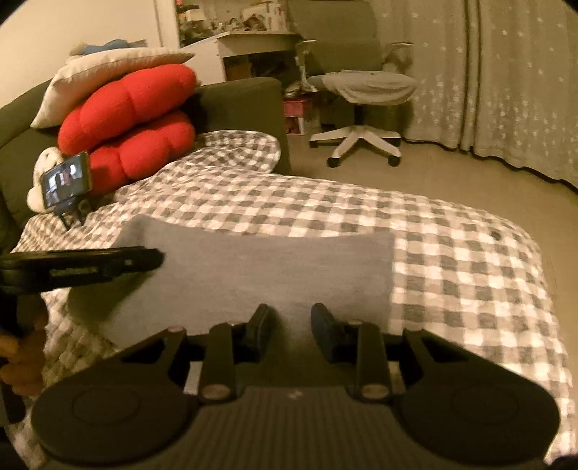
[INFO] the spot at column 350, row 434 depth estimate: 1.7 in.
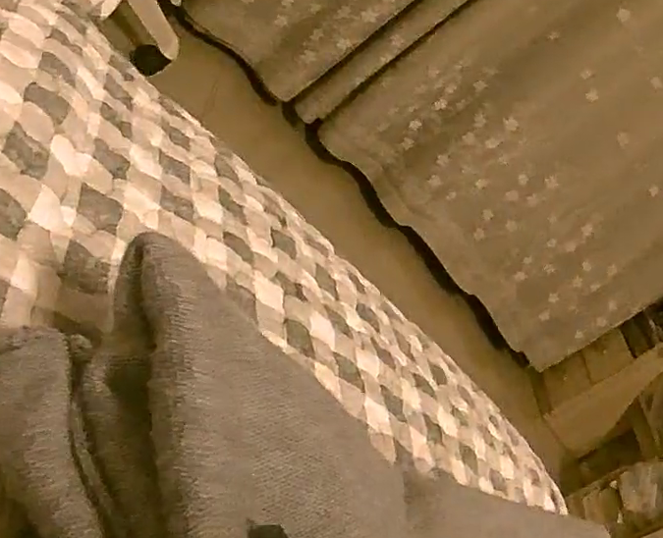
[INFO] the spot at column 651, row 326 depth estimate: 90.8 in.
